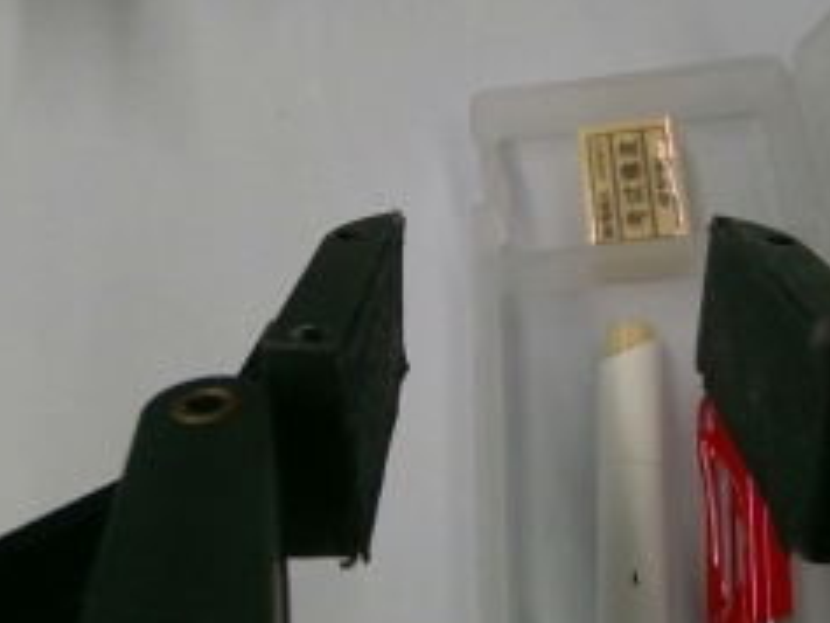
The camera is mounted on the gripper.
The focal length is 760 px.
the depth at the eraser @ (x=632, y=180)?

168 millimeters.

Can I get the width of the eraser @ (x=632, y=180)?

20 millimeters.

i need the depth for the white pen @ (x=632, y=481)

143 millimeters.

